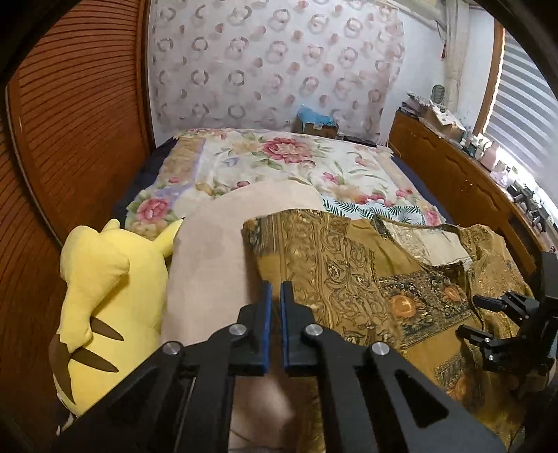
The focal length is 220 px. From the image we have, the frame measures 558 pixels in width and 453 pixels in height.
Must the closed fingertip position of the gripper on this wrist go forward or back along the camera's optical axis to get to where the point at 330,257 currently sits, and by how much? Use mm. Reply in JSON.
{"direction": "forward", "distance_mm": 64}

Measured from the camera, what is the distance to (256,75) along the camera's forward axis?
1.449 m

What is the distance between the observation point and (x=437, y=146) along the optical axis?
4.259 ft

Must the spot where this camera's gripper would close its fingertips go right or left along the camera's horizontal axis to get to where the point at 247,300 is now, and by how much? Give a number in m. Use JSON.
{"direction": "left", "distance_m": 0.022}

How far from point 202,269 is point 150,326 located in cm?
24.6

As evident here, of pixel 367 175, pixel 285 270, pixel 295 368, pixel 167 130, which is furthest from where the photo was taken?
pixel 167 130

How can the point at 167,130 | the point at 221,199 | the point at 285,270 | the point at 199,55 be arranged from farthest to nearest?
the point at 167,130 > the point at 199,55 > the point at 221,199 > the point at 285,270

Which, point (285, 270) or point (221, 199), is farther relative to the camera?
point (221, 199)

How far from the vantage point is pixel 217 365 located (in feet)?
0.184

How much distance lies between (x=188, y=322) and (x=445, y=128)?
6.546 ft

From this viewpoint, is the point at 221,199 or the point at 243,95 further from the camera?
the point at 243,95

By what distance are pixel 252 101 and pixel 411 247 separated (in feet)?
5.992

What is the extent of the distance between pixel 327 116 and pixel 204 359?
2064 mm

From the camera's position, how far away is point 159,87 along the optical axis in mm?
1362

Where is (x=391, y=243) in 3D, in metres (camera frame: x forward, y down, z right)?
(0.266, 0.017, 0.158)

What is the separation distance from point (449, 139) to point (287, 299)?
1933 mm

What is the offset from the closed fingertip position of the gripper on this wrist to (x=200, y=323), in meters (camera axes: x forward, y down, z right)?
(0.010, 0.033, -0.056)

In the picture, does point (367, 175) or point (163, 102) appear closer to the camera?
point (367, 175)

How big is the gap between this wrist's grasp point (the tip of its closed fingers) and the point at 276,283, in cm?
1.9

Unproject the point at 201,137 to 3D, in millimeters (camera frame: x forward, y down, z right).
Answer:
(1020, -503, -405)

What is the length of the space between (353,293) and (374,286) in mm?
45

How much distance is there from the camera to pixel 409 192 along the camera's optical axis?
94.8 centimetres

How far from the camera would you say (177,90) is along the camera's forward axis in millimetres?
1428

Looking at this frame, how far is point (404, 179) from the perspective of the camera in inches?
41.46

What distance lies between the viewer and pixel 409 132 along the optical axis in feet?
5.329

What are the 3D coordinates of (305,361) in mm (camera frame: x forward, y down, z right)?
(63, 44, 10)

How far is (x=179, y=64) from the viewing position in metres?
1.259
